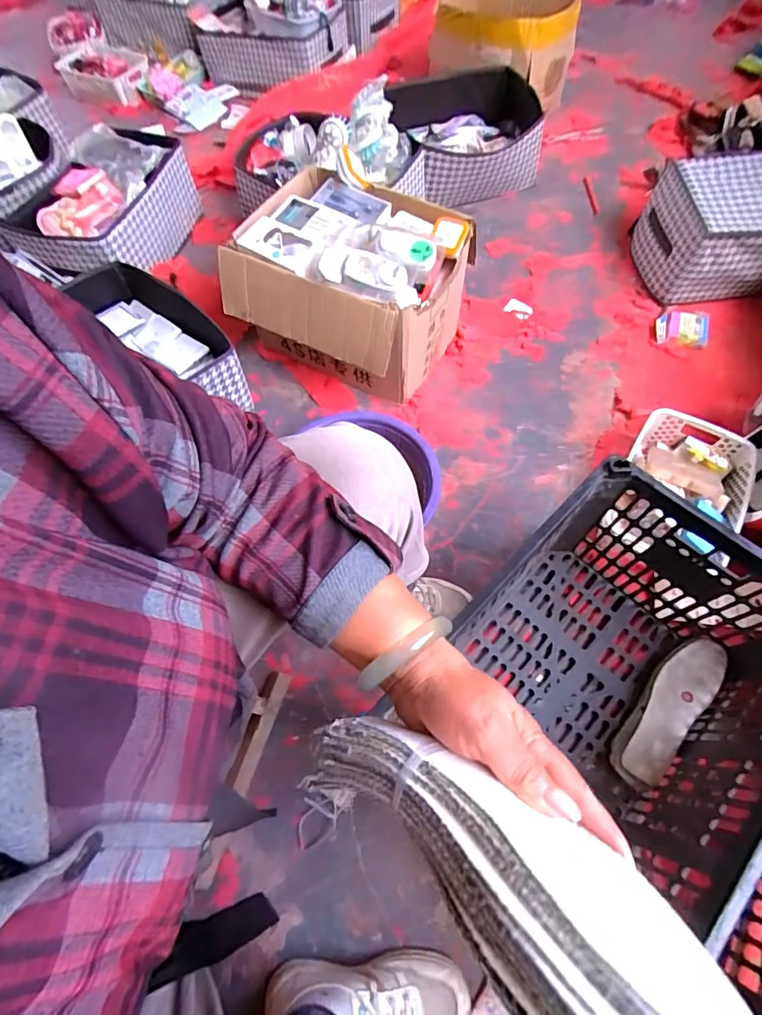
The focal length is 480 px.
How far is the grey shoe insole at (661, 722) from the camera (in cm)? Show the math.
Edge pixels: (711, 640), (622, 780)
Physical size ≈ 24.3 cm
Apparent size = √((711 - 622)² + (780 - 640)²) = 166 px
Distance from the camera = focal length · physical size / apparent size = 480 · 24.3 / 166 = 70.3 cm
